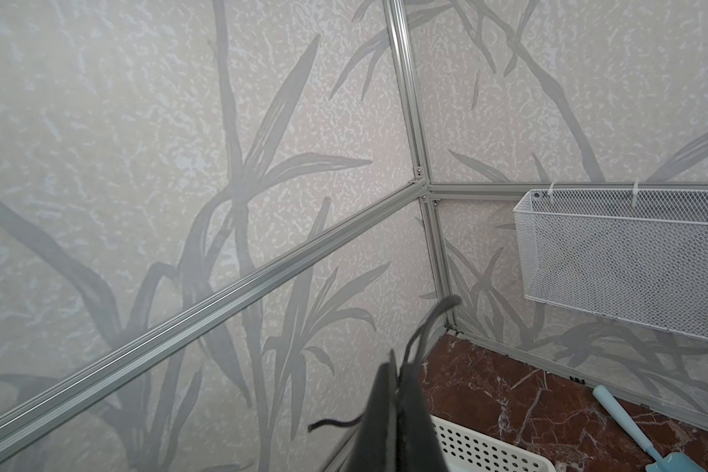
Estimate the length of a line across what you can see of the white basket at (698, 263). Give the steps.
Actual span ≈ 20.1 cm
Edge pixels: (648, 326), (678, 189)
Apparent span = √((678 - 648)² + (326 - 189)²) = 140 px
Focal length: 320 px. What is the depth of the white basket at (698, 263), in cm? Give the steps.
Distance from the camera = focal length · actual span / apparent span = 320 · 20.1 / 140 = 45.9 cm
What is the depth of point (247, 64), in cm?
48.0
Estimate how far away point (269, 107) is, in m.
0.509
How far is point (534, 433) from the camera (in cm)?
56.9
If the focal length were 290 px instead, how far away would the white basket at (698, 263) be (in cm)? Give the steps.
Distance from the camera = focal length · actual span / apparent span = 290 · 20.1 / 140 = 41.6 cm
